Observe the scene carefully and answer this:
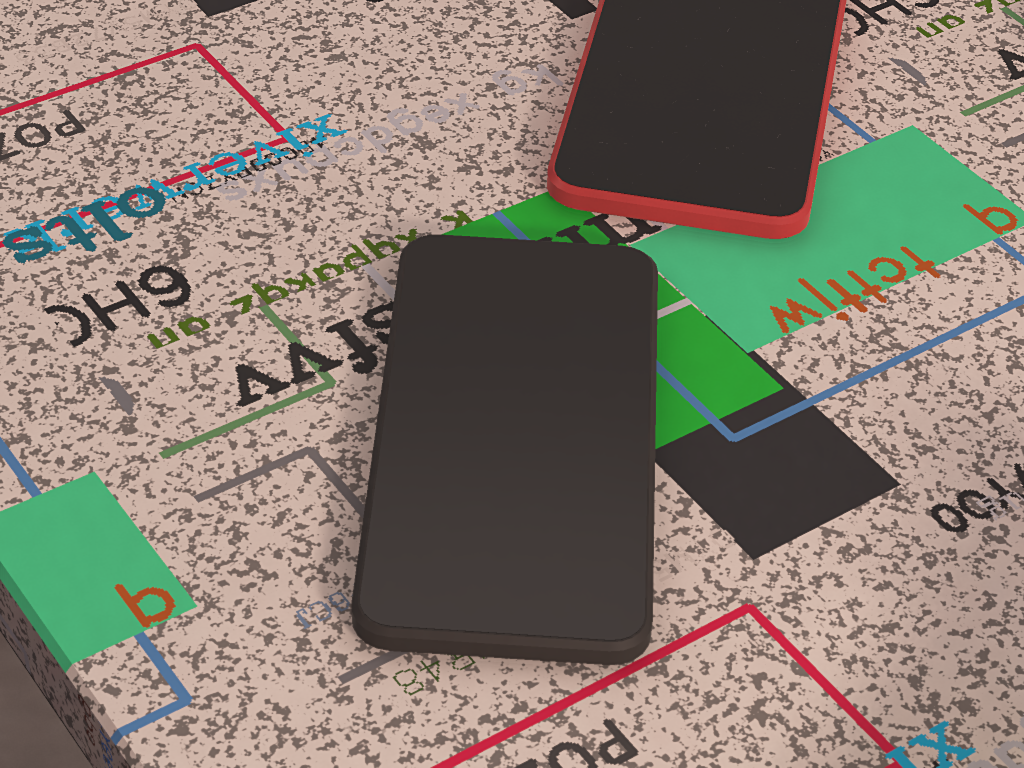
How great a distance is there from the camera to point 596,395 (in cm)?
60.8

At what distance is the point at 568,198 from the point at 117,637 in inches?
7.80

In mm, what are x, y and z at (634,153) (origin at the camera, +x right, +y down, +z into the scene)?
(36, -67, 684)

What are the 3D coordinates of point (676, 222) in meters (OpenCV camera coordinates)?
(0.047, -0.046, 0.671)

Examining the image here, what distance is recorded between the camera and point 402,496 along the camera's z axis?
0.58m

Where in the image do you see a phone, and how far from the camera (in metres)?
(514,454), 0.591 metres

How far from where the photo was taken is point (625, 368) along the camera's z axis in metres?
0.62

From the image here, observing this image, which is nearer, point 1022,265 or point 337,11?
point 1022,265

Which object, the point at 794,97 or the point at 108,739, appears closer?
the point at 108,739

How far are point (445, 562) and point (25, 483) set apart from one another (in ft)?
0.36

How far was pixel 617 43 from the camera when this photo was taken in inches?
28.52

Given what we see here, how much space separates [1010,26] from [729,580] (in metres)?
0.27

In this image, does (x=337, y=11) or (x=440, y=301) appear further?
(x=337, y=11)

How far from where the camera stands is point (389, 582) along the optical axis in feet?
1.83

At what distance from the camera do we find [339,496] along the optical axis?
59.0 cm

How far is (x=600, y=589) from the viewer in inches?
22.01

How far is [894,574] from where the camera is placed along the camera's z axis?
0.58 m

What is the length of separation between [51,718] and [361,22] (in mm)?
805
